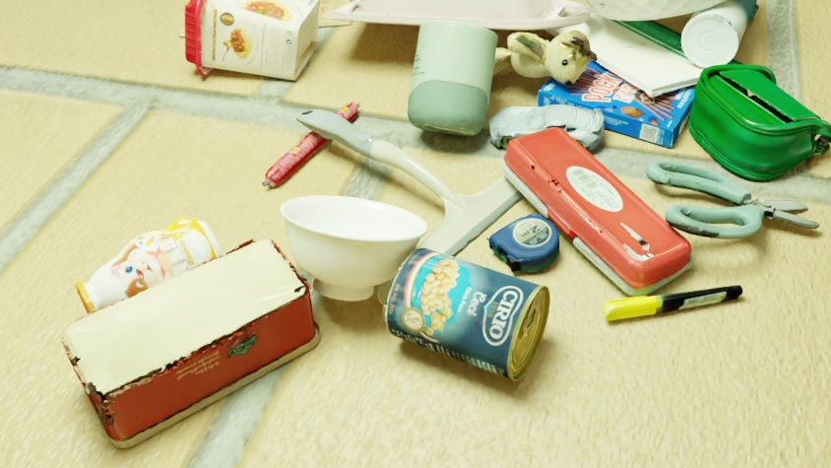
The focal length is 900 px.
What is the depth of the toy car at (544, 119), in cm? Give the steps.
Opposite edges: (488, 126), (604, 127)
True size across the line of sight ≈ 12.0 cm
Size in the image = √((604 - 488)² + (127 - 126)²) = 116 px
Distance from the camera = focal length · true size / size in the image = 900 · 12.0 / 116 = 93.1 cm
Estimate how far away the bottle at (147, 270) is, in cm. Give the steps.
Opposite edges: (77, 292), (212, 231)
True size across the line of sight ≈ 12.2 cm
Size in the image = √((212 - 77)² + (292 - 231)²) = 148 px
Distance from the camera = focal length · true size / size in the image = 900 · 12.2 / 148 = 74.2 cm
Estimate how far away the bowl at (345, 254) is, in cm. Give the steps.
Opposite edges: (284, 225), (428, 226)
True size across the line of sight ≈ 11.7 cm
Size in the image = √((428 - 284)² + (226 - 225)²) = 144 px
Distance from the camera = focal length · true size / size in the image = 900 · 11.7 / 144 = 73.1 cm
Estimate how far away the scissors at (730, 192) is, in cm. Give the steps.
Opposite edges: (651, 180), (816, 222)
True size across the line of sight ≈ 15.8 cm
Size in the image = √((816 - 651)² + (222 - 180)²) = 170 px
Distance from the camera = focal length · true size / size in the image = 900 · 15.8 / 170 = 83.6 cm
